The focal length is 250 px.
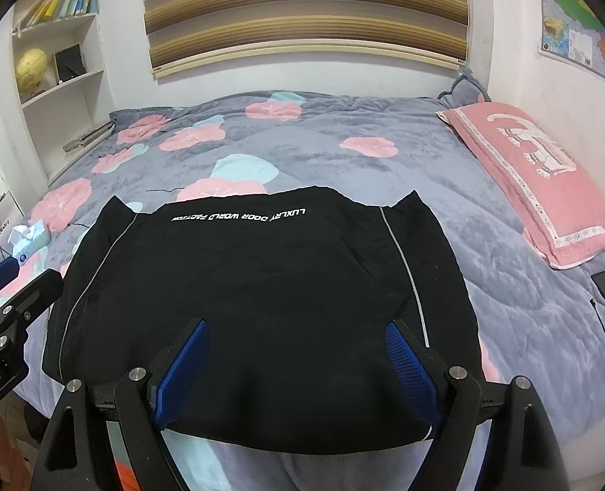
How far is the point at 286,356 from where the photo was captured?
18.2 centimetres

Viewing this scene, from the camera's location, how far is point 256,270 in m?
0.233

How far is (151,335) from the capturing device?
18.2 cm

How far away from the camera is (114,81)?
0.794 m

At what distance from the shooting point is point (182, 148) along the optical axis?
0.657m

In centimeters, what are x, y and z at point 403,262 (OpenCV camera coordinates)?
(10.7, 1.8, 25.2)

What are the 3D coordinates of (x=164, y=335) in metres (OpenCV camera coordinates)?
(-0.118, 0.076, 0.183)

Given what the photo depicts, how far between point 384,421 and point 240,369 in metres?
0.117

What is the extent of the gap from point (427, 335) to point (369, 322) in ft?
0.179

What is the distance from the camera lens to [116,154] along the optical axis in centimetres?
74.8

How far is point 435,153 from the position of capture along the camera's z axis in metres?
0.598

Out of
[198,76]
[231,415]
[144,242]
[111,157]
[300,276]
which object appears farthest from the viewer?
[198,76]

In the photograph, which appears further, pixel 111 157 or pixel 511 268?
pixel 111 157

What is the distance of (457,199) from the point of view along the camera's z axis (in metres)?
0.449

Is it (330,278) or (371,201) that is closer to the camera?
(330,278)

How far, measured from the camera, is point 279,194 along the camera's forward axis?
1.045ft

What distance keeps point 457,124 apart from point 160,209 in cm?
88.4

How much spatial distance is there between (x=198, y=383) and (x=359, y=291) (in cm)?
16.1

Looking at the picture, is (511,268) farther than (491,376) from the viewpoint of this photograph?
Yes

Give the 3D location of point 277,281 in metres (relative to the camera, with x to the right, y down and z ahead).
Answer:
(-0.023, 0.033, 0.226)

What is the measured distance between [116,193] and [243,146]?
1.218ft

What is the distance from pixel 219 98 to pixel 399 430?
47.07 inches

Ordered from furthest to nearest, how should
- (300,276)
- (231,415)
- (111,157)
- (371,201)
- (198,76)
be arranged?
1. (198,76)
2. (111,157)
3. (371,201)
4. (300,276)
5. (231,415)
